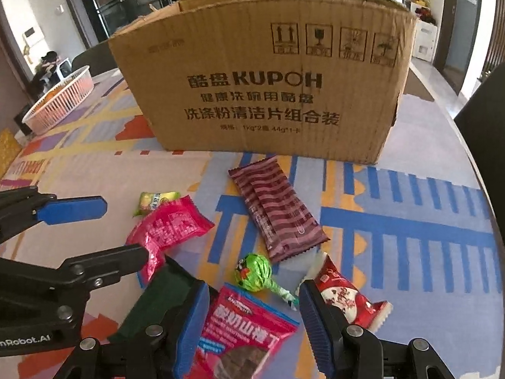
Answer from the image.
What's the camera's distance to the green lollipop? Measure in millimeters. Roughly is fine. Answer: The green lollipop sits about 146 mm away.
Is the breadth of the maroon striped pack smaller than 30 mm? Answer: No
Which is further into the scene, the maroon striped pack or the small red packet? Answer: The more distant is the maroon striped pack.
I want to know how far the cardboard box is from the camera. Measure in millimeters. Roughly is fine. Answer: It's about 144 mm away.
